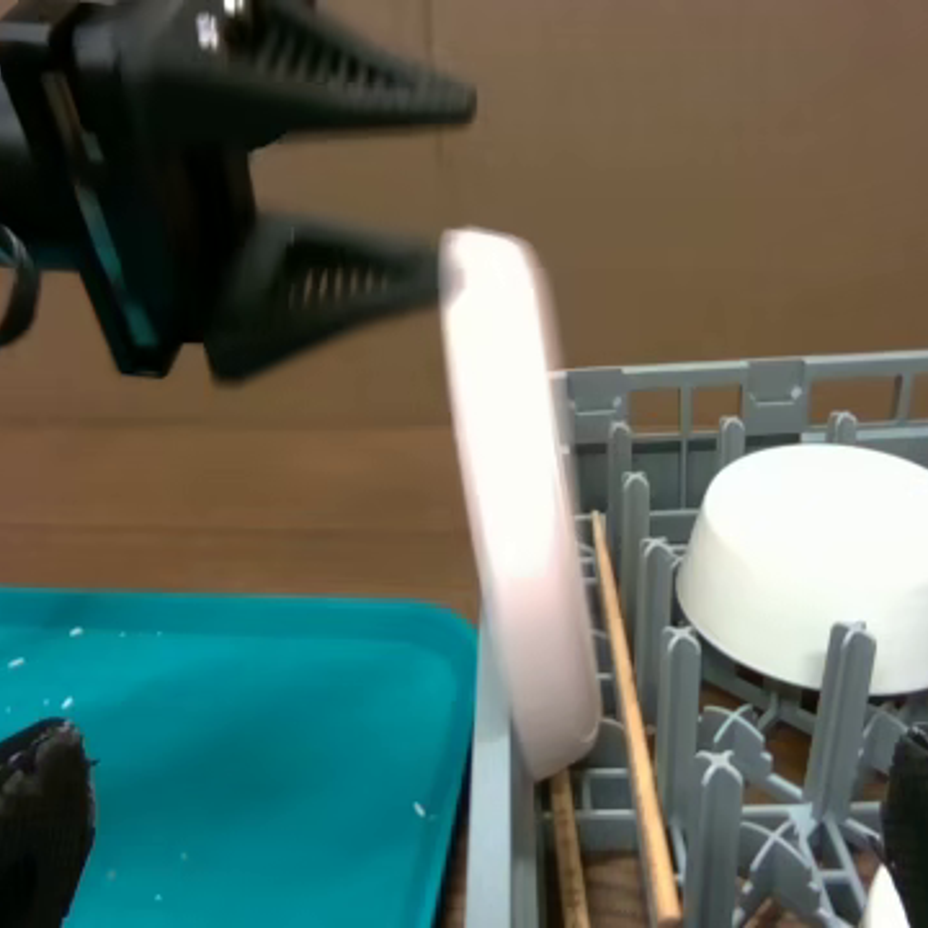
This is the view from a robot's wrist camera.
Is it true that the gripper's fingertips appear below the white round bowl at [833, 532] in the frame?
Yes.
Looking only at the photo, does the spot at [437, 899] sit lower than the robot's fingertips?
Yes.
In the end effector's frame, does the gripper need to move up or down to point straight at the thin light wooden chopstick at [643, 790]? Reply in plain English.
To aim directly at the thin light wooden chopstick at [643, 790], the end effector must shift, in its own frame, down.
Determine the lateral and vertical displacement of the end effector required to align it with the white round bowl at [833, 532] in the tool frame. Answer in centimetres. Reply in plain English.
The in-plane displacement from the gripper axis to the white round bowl at [833, 532] amounts to 12.3 cm right and 7.5 cm down.
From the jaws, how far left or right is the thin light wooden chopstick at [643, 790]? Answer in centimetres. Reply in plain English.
Probably 5.1 cm right.
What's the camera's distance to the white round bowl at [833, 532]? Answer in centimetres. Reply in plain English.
Looks like 29.6 cm.
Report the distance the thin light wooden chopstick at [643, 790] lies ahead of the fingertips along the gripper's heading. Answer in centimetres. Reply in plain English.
About 13.1 cm.
